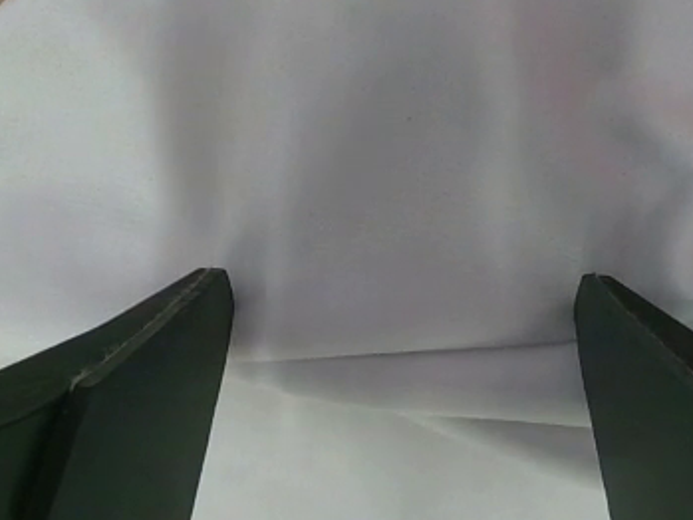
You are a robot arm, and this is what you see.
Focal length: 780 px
**Camera-to-surface at (296, 8) range, in centimeters?**
14.5

**How far is the surface at (650, 495) from where the picture was taken, in centimeters?**
10.6

**From the surface at (159, 62), how far is the surface at (650, 495), in centimeters?**
11.4

**Please identify which of the surface at (50, 76) and the surface at (594, 350) is nearest the camera.**
surface at (594, 350)

